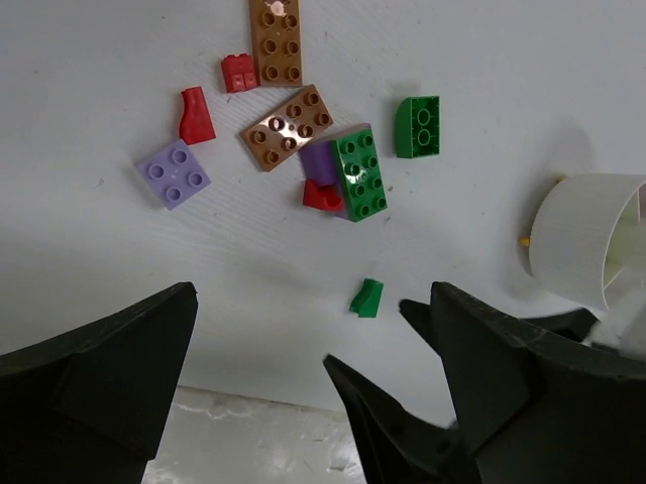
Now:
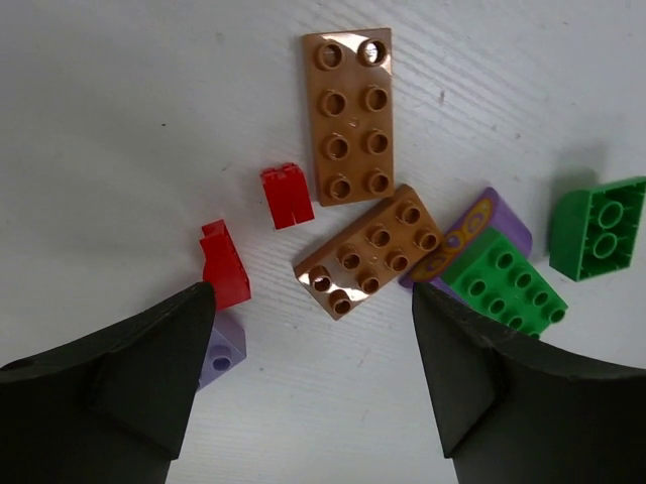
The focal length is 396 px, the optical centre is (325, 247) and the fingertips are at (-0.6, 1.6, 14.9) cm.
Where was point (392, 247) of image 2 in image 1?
[302, 121]
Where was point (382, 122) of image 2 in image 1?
[294, 35]
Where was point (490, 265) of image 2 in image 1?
[359, 144]
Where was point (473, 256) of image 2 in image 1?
[350, 136]
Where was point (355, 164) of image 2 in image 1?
[280, 59]
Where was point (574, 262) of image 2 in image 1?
[408, 145]
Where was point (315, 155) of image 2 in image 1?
[256, 50]
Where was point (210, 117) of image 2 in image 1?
[192, 19]
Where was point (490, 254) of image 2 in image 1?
[359, 137]
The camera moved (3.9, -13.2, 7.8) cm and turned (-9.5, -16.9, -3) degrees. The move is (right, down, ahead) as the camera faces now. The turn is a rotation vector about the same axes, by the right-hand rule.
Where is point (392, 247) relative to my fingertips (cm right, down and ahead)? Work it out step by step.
Match in image 1: (302, 121)
Lens distortion: small
With the camera's turn undone = (302, 121) rotated by (9.5, 16.9, 3) degrees = (433, 40)
Disparity in y = 40 - 247 = -207 px
Pixels from centre = 40 - 247 = -207 px
Depth = (focal length · move down - pixels from centre · move ahead) / disparity = (396 · (-13.2) - (-207) · 7.8) / (-207) = (-5227.2 - (-1614.6)) / (-207) = -3612.6 / (-207) = 17.5 cm
Right of the camera = (x - centre x) · depth / focal length = (392 - 325) · 17.5 / 396 = 3.0 cm
Down from the camera = (y - centre y) · depth / focal length = (247 - 247) · 17.5 / 396 = 0.0 cm
From the fingertips = (right, down, depth) - fingertips = (3.0, 0.0, 17.5) - (-0.6, 1.6, 14.9) = (3.6, -1.6, 2.6) cm
Would closing now pinch that exact spot? no
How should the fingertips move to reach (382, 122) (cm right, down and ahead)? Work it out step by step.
Match in image 1: (294, 35)
Lens distortion: small
With the camera's turn undone = (294, 35) rotated by (9.5, 16.9, 3) degrees = (431, -65)
Disparity in y = -65 - 122 = -187 px
Pixels from centre = -65 - 247 = -312 px
Depth = (focal length · move down - pixels from centre · move ahead) / disparity = (396 · (-13.2) - (-312) · 7.8) / (-187) = (-5227.2 - (-2433.6)) / (-187) = -2793.6 / (-187) = 14.9 cm
Right of the camera = (x - centre x) · depth / focal length = (382 - 325) · 14.9 / 396 = 2.1 cm
Down from the camera = (y - centre y) · depth / focal length = (122 - 247) · 14.9 / 396 = -4.7 cm
From the fingertips = (right, down, depth) - fingertips = (2.1, -4.7, 14.9) - (-0.6, 1.6, 14.9) = (2.7, -6.3, 0.0) cm
Would closing now pinch that exact spot? no
